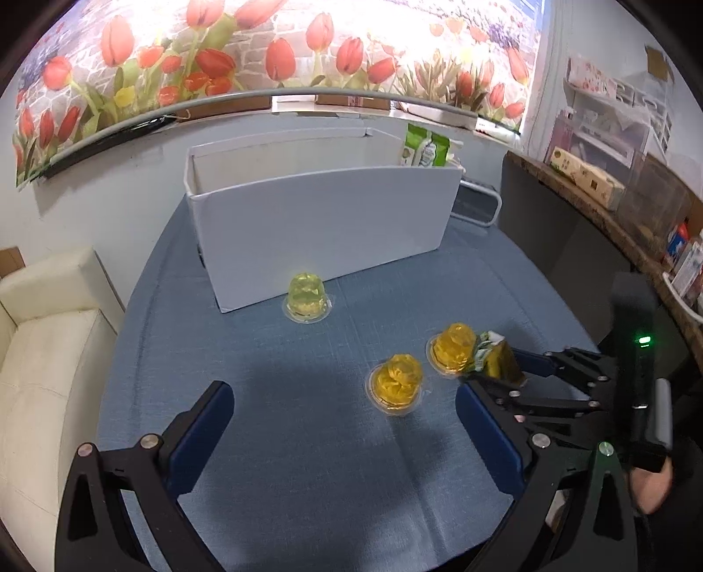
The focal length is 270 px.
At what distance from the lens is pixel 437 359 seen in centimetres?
22.3

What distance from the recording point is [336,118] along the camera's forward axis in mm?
491

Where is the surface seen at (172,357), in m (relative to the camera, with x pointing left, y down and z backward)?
(0.154, 0.047, -0.199)

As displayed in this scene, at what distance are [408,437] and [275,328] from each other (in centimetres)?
14.4

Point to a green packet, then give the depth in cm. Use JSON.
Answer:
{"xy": [424, 150], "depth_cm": 28.6}

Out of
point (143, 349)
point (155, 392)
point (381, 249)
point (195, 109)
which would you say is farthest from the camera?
point (195, 109)

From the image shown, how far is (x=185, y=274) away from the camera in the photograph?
0.27 m

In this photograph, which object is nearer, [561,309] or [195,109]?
[561,309]

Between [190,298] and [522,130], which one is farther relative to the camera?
[522,130]

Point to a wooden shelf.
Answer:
(615, 207)

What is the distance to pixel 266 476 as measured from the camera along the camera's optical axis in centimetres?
14.8

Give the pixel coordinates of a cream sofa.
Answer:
(44, 330)

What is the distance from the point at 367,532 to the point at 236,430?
0.378 feet

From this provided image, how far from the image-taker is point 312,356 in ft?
0.72

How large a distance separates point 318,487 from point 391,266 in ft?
0.79

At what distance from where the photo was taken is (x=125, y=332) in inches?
8.09

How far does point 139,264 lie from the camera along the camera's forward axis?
597mm

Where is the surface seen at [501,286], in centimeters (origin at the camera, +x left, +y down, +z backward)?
(-20.0, -2.3, -30.9)

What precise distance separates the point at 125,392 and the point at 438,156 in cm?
40.8

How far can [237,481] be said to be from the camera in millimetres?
142
